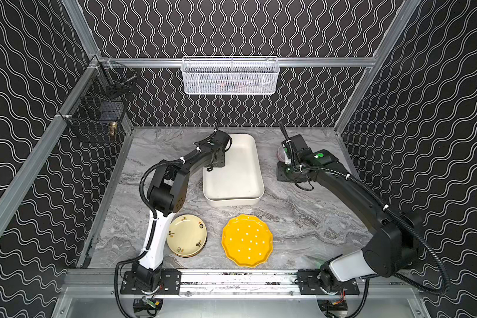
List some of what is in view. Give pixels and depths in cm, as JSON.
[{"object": "yellow dotted scalloped plate", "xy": [249, 233], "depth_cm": 85.9}]
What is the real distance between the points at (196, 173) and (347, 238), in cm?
68.1
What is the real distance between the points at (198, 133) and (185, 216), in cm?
49.4
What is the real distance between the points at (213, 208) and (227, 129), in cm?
47.1
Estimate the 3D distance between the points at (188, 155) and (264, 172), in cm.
49.0
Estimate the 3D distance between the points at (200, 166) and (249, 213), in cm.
34.8
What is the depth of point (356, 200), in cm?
48.5
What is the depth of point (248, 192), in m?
0.982
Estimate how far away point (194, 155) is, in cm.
68.3
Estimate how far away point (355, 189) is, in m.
0.498
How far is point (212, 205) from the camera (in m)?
0.926
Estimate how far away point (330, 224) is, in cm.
89.4
